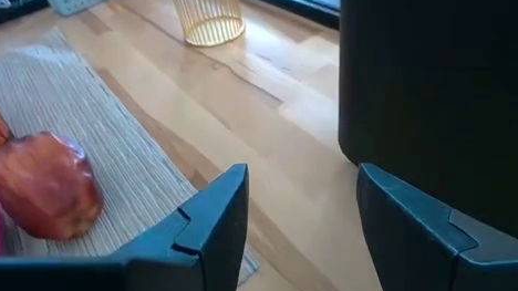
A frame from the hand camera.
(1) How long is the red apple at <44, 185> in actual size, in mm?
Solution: 77 mm
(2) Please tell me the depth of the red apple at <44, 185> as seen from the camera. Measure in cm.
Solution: 22.5 cm
